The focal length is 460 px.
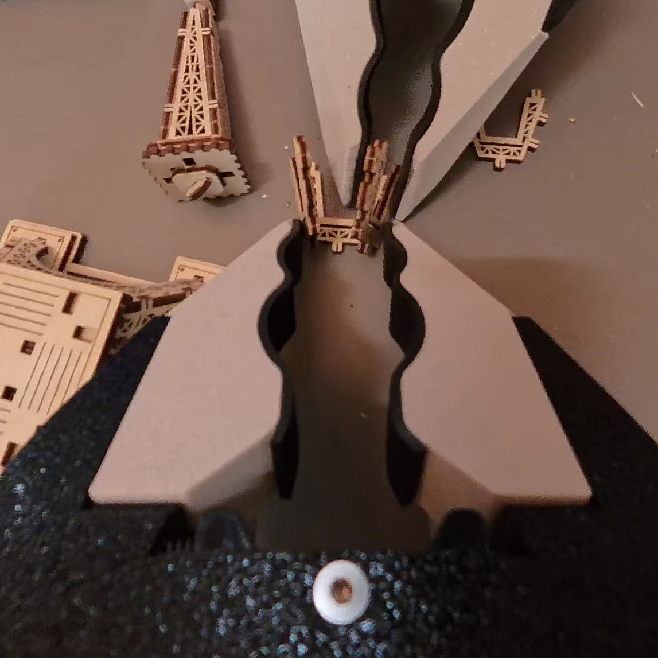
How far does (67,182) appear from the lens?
0.160 meters

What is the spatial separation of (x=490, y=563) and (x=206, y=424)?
45 mm

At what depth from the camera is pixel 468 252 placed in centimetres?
14.8

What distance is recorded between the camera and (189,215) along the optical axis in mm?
156

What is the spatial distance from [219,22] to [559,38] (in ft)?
0.419

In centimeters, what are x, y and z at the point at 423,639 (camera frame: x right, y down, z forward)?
(1.0, 3.0, 5.0)

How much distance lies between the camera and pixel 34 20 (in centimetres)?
17.0

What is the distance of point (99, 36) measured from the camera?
0.549ft

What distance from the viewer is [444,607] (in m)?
0.052

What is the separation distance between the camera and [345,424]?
144 millimetres

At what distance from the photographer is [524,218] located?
0.485ft

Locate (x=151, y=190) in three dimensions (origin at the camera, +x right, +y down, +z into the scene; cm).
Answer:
(-6.1, -4.9, 15.8)

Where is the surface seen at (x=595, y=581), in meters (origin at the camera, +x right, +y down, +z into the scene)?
(0.032, 0.029, 0.058)

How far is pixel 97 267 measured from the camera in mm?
155
